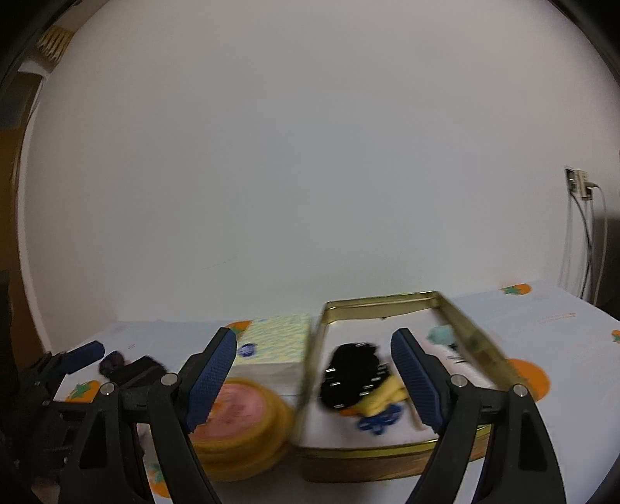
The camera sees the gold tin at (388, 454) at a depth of 122 millimetres.
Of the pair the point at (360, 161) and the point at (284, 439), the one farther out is the point at (360, 161).
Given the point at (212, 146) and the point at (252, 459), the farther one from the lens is the point at (212, 146).
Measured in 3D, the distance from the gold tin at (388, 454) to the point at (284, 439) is 78 millimetres.
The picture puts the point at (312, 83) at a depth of 347 millimetres.
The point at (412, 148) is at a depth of 367 millimetres.
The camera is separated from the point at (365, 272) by 438 millimetres.
